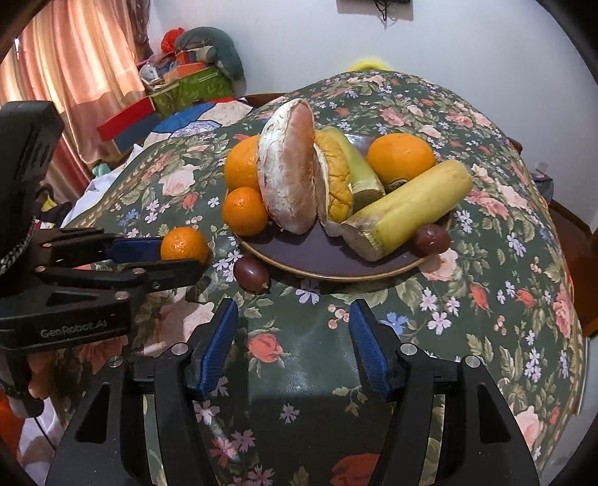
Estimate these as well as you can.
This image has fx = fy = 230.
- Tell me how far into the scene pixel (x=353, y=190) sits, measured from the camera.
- roughly 0.149 meters
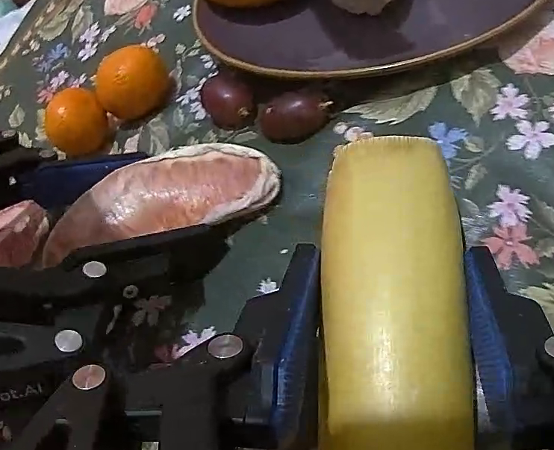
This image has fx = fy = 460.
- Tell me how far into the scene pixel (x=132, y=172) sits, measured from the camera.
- roughly 0.164 meters
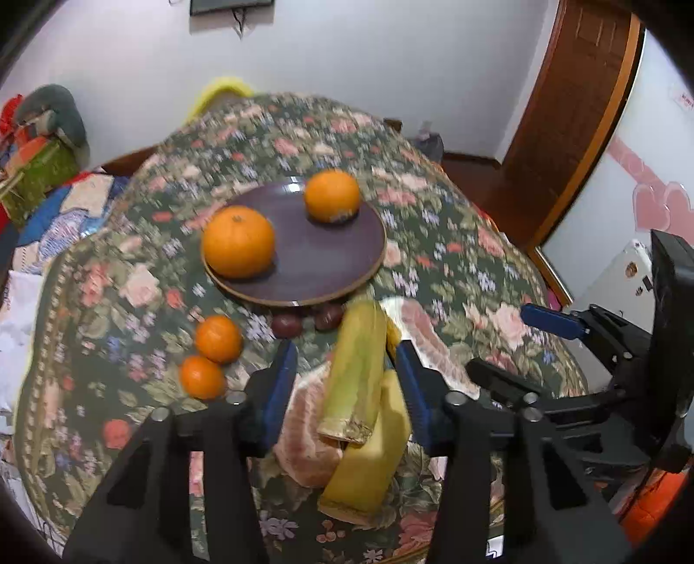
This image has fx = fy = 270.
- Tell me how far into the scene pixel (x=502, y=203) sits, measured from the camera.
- roughly 1.641 meters
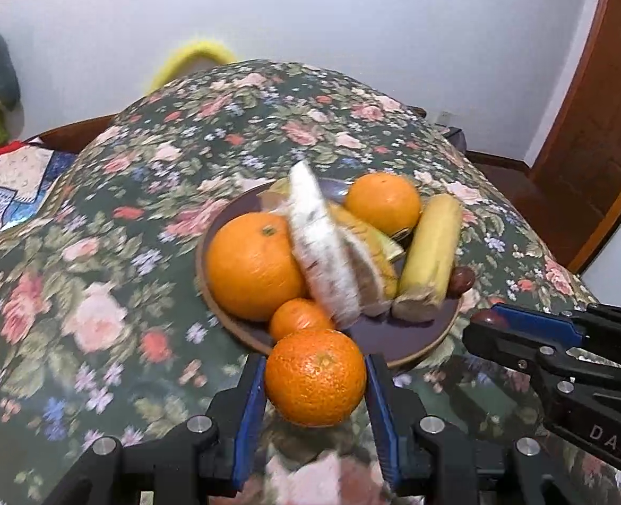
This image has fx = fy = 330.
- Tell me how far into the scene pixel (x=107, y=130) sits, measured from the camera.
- roughly 0.480 meters
